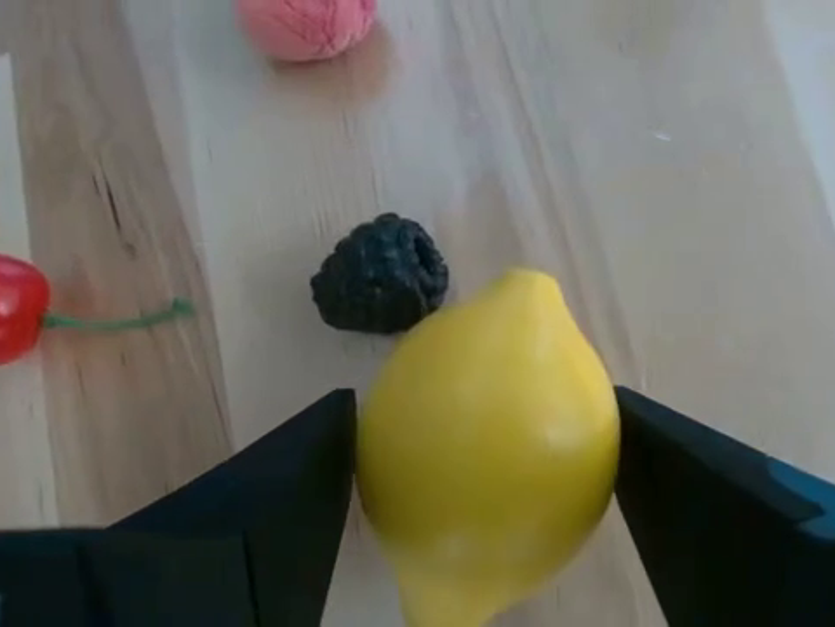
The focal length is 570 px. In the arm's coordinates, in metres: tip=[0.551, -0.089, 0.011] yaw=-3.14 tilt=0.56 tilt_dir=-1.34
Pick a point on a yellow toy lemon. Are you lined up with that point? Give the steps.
Yellow toy lemon: at (489, 415)
Going straight down, the gripper lands at: (487, 409)
Offset right in the picture ≈ 0.002 m
Offset up in the picture ≈ -0.001 m
Picture right, in the arm's axes = (cos(yaw), sin(yaw)) = (cos(-3.14), sin(-3.14)) = (-1.000, -0.002)
Picture up, in the arm's axes = (-sin(yaw), cos(yaw)) = (0.002, -1.000)
Move = offset right * picture right + offset up * picture up = 0.002 * (-1.000, -0.002) + (-0.001) * (0.002, -1.000) = (-0.002, 0.001) m
New position = tip + move = (0.551, -0.089) + (-0.002, 0.001) = (0.549, -0.088) m
Distance to move = sqrt((-0.002)^2 + 0.001^2) = 0.002 m
Lined up (within 0.02 m)? 0.002 < 0.02, so yes
